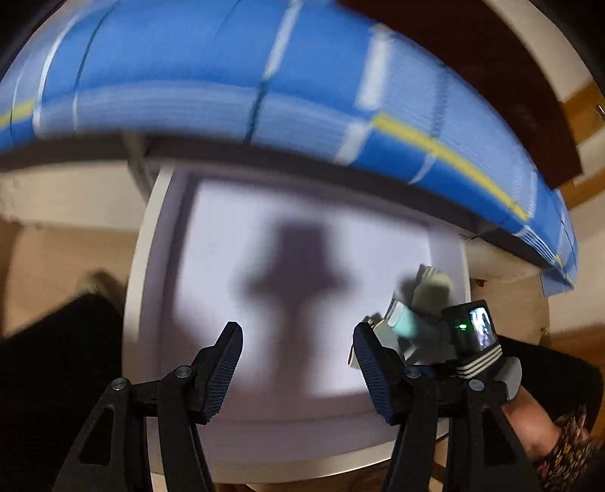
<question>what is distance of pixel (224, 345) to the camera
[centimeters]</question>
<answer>Roughly 9.3 cm.</answer>
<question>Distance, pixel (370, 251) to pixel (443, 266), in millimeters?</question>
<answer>Looks like 164 mm.</answer>
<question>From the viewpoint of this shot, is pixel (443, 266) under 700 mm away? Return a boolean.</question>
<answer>true</answer>
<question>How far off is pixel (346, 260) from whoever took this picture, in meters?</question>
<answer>It's about 0.382 m away.</answer>
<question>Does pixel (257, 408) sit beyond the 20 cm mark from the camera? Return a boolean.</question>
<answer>true</answer>
